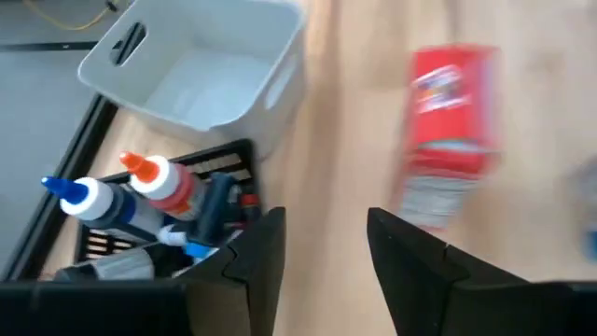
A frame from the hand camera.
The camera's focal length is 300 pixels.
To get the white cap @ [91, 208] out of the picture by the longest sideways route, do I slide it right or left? right
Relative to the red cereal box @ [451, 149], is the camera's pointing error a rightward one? no
